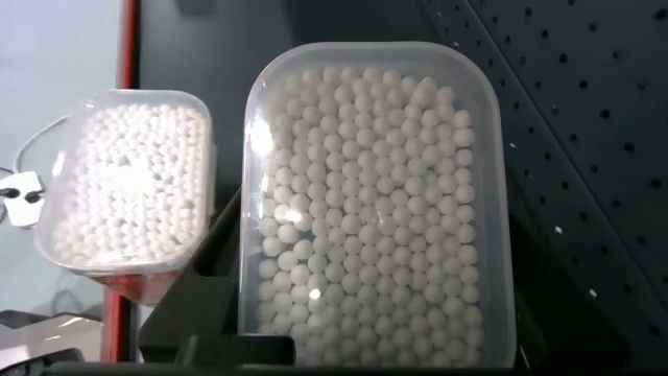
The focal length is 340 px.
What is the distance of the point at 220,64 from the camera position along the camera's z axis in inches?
11.84

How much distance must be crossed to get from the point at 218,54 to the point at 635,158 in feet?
1.043

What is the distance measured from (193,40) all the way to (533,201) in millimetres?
321

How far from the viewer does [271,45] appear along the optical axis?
0.325 m

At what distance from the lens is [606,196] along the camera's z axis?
0.726ft

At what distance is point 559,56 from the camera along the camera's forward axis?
238 millimetres

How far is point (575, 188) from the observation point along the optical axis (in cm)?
23.9

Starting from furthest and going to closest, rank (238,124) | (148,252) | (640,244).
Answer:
(238,124)
(640,244)
(148,252)

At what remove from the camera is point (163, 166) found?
0.145m

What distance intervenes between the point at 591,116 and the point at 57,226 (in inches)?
11.69

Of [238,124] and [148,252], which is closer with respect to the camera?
[148,252]

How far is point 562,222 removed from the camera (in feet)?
0.815

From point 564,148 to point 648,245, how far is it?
78 mm

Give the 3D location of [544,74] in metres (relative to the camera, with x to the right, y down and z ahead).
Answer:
(0.157, -0.084, 0.250)

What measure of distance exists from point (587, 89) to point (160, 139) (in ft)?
0.848

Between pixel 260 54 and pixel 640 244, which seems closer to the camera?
pixel 640 244

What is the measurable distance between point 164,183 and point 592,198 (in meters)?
0.261

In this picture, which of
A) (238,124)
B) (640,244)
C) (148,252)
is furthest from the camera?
(238,124)

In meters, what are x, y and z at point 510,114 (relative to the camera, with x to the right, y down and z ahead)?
(0.148, -0.061, 0.280)

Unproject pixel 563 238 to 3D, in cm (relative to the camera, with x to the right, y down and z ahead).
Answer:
(17.0, 3.7, 24.9)

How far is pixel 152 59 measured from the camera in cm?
28.9

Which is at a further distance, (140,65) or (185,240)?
(140,65)

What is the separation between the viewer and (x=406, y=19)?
38.1 cm
